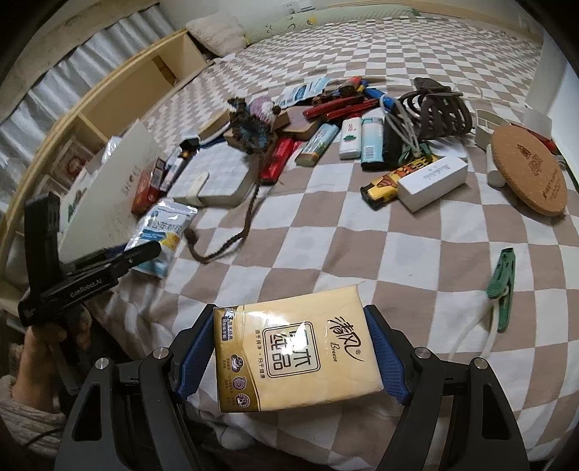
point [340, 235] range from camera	16.1 cm
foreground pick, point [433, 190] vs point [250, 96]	point [433, 190]
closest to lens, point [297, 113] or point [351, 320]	point [351, 320]
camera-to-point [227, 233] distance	20.7 cm
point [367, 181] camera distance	18.0 cm
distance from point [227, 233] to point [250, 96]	37.8 cm
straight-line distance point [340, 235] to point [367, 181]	6.0 cm
